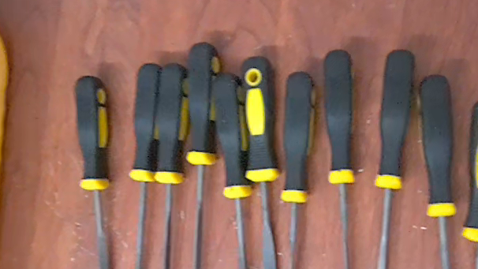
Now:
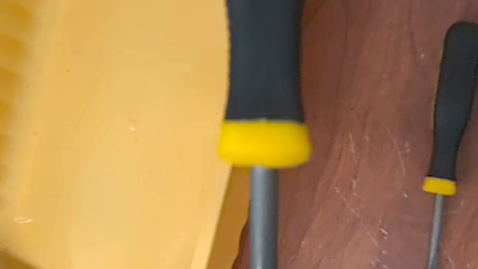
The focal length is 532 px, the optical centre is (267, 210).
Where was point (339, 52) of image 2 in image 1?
[33, 110]
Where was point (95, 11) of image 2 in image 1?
out of view
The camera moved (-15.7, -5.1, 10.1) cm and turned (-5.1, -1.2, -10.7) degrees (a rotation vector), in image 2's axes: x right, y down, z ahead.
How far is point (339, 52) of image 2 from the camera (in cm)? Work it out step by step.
Match in image 1: (33, 110)
Lens distortion: small, but non-square pixels can throw off triangulation
Depth by eye ≈ 23.2 cm
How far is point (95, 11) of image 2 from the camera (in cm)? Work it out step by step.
Match in image 1: out of view, so can't triangulate
Depth by eye ≈ 27.0 cm
